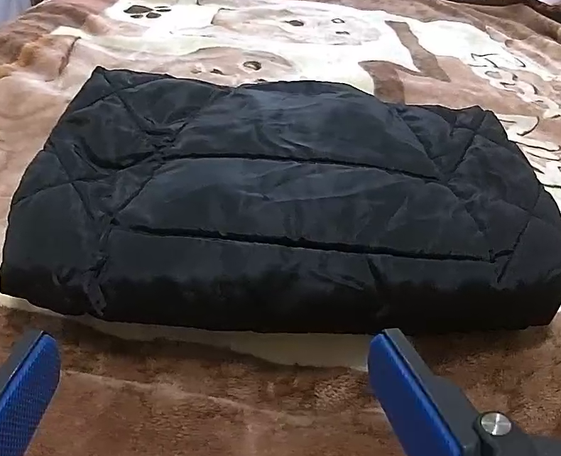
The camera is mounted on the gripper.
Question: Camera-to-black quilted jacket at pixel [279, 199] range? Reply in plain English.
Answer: Roughly 322 mm.

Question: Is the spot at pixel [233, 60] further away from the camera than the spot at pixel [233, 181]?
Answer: Yes

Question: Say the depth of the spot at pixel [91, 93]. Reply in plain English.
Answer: It's about 385 mm away.

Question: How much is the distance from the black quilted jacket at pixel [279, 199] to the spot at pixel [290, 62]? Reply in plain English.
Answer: Roughly 466 mm.

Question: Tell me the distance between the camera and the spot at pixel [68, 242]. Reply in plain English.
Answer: The depth is 294 mm.

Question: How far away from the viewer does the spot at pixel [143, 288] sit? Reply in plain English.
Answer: I'd say 287 mm.

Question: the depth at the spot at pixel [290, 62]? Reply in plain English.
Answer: 709 mm or so.

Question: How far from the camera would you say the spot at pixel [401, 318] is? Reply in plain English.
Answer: Looks like 312 mm.

